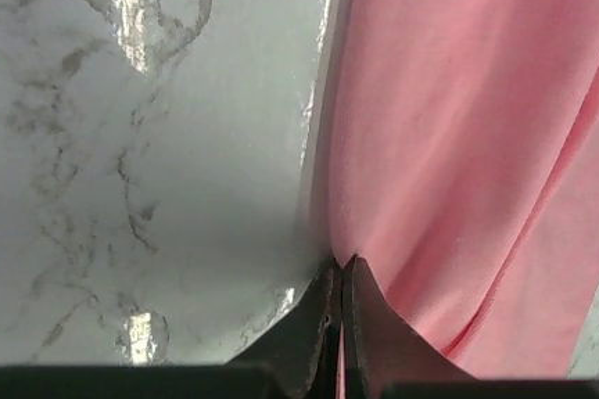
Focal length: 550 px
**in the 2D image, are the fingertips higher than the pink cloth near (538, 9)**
No.

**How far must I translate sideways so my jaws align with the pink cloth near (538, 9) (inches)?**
2.2 inches right.

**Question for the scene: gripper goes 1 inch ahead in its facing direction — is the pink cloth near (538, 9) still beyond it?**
Yes.

